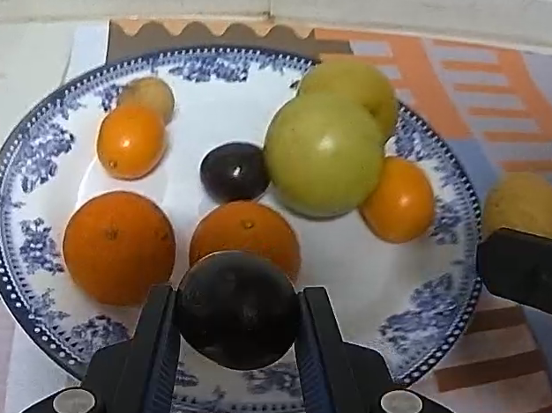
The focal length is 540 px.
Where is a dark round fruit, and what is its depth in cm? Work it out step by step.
Pixel: (234, 307)
Edges: (213, 359), (263, 259)
Size in pixels = √((263 − 213)² + (359 − 259)²) = 112 px
Physical size ≈ 2.4 cm
Depth = focal length × physical size / size in pixels = 540 × 2.4 / 112 = 11.6 cm
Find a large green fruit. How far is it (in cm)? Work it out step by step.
Pixel: (323, 149)
Edges: (324, 92), (324, 217)
Size in pixels = 217 − 92 = 125 px
Physical size ≈ 5.0 cm
Depth = focal length × physical size / size in pixels = 540 × 5.0 / 125 = 21.6 cm
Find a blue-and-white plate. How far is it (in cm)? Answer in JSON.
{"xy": [401, 299], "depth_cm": 20.1}
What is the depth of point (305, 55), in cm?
33.8
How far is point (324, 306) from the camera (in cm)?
11.0
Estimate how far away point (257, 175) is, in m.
0.223
